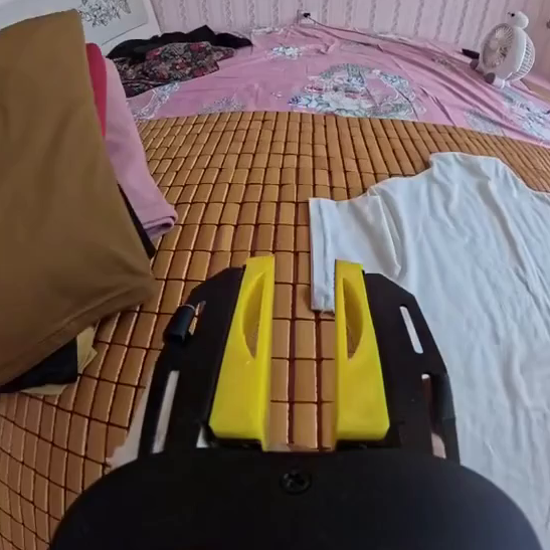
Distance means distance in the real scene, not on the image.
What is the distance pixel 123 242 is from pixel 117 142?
0.174m

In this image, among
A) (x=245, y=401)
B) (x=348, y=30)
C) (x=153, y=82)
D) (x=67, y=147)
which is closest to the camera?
(x=245, y=401)

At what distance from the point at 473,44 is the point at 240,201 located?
5.920 ft

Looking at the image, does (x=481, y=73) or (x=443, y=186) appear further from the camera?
(x=481, y=73)

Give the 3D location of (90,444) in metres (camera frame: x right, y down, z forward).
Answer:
(-0.181, 0.164, 0.216)

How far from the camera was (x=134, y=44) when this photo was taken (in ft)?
2.533

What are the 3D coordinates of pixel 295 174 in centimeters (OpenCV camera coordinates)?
(2.8, -14.7, 39.9)

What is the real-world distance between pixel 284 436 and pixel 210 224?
255 mm

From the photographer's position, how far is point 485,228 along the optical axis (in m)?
0.325

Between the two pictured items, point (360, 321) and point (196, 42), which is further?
point (196, 42)

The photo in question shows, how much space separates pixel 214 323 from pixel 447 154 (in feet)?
1.611

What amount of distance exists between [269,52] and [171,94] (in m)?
0.418

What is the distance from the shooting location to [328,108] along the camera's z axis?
1.761 ft

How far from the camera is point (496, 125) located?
0.508 m

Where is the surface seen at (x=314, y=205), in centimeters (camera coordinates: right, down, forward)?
(5.0, -8.9, 35.4)

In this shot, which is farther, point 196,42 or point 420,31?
point 420,31

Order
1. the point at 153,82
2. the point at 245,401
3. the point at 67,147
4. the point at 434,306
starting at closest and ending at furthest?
the point at 245,401 → the point at 67,147 → the point at 434,306 → the point at 153,82

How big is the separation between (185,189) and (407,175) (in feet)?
1.119

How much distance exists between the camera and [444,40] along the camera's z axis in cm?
105.6

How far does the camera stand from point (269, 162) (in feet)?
1.373

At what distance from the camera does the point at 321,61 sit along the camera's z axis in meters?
0.724

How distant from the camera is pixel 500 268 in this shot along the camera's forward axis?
0.290 meters

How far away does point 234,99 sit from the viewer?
1.876 feet
